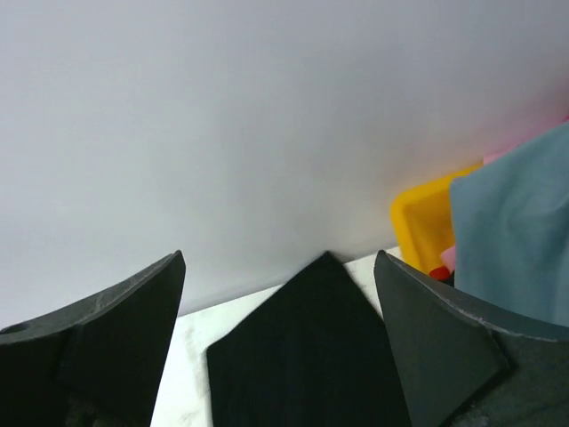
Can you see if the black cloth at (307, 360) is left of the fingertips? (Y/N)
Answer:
N
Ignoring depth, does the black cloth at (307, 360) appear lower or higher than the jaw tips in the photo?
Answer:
The black cloth at (307, 360) is lower in the photo.
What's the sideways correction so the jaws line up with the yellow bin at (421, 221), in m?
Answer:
Approximately 0.126 meters right.
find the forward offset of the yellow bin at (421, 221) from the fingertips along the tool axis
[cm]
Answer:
Around 11.3 centimeters forward.
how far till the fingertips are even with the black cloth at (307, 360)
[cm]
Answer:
Estimated 2.7 centimeters.
